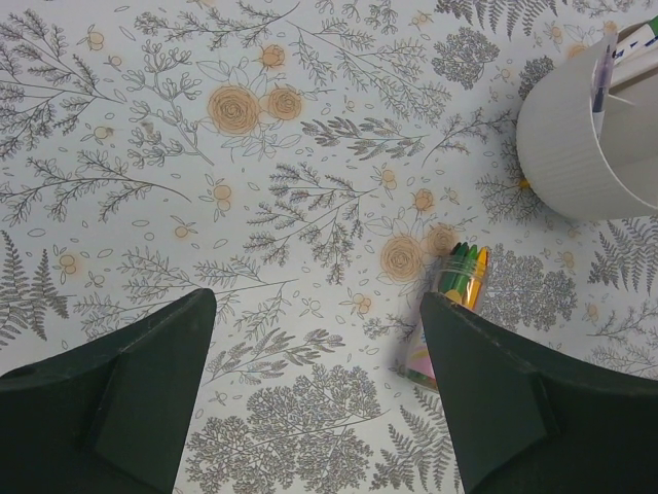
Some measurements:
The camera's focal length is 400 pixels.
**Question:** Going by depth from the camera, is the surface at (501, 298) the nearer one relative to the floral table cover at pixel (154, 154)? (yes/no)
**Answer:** no

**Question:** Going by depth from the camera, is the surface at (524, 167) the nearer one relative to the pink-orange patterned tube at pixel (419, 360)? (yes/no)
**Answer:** no

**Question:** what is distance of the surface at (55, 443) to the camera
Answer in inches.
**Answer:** 2.5 inches

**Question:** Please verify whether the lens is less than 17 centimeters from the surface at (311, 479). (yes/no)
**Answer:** no

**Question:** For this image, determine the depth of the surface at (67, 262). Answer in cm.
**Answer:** 27.8 centimeters

